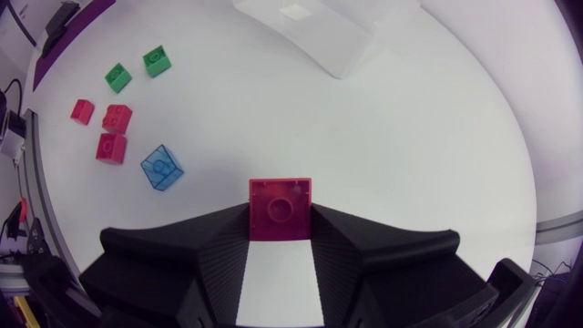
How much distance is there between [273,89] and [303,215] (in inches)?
6.60

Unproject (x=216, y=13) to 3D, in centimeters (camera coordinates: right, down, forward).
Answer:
(-10.9, -22.9, 26.9)

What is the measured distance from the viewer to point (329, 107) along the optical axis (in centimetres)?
22.6

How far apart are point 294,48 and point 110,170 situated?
280mm

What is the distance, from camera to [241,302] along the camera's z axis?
15.7 centimetres

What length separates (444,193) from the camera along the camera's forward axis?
0.675ft

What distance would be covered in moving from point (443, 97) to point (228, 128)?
0.327 m

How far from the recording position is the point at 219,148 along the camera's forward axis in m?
0.202

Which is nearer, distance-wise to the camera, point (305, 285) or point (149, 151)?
point (305, 285)

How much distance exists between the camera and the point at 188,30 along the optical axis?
0.254 meters

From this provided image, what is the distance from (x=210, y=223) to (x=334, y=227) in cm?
4.1

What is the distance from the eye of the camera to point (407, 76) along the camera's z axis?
25.7 cm

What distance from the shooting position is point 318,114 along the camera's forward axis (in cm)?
22.2

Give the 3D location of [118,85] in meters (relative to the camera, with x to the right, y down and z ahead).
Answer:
(-0.222, -0.093, 0.204)

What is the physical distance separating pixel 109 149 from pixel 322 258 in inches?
9.16

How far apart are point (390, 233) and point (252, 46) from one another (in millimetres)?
265

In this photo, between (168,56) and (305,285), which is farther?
(168,56)

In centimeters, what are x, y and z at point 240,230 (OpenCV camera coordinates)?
(-1.7, 3.1, 7.9)

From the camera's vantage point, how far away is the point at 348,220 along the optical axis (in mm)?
69

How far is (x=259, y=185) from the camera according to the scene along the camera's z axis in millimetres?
98

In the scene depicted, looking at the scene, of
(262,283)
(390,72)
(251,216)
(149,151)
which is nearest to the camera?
(251,216)

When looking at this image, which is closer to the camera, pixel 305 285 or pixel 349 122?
pixel 305 285

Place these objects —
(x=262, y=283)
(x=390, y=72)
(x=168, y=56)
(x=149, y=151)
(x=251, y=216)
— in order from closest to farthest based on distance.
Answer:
(x=251, y=216) < (x=262, y=283) < (x=149, y=151) < (x=168, y=56) < (x=390, y=72)
